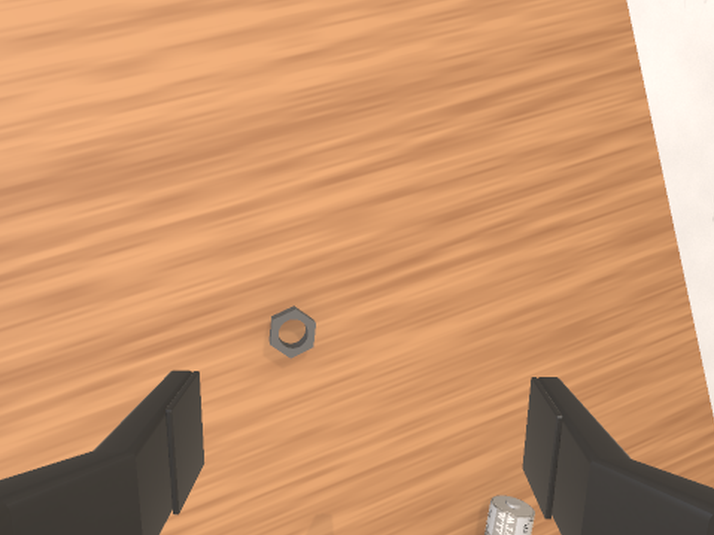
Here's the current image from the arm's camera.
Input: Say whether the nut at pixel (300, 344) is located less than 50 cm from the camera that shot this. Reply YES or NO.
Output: YES
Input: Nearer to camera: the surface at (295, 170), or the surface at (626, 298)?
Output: the surface at (295, 170)
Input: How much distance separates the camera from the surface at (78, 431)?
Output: 19.5 cm
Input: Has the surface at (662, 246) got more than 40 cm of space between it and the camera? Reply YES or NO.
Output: NO
